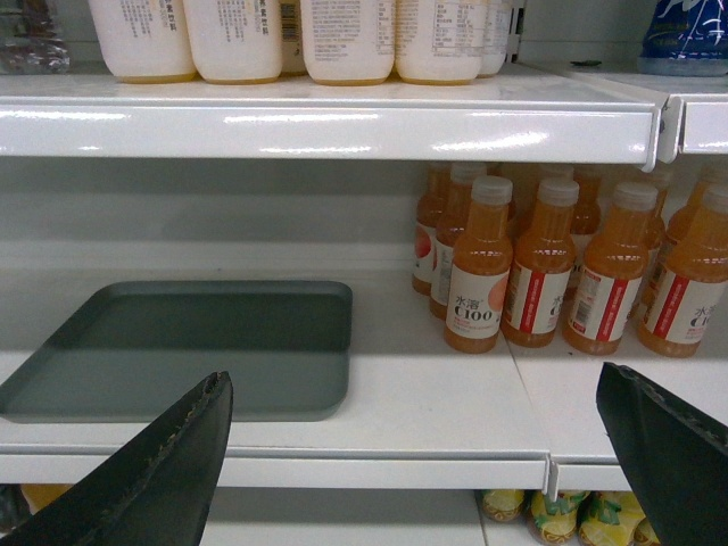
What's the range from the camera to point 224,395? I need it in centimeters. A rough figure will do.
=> Roughly 10 centimeters
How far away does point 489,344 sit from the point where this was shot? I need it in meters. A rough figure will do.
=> Roughly 0.53 meters
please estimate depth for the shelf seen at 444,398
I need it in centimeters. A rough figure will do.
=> Roughly 46 centimeters
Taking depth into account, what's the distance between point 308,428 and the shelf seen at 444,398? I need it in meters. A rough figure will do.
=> Roughly 0.14 meters
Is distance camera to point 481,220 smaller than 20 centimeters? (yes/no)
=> No
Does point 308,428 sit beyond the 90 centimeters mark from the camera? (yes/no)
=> No
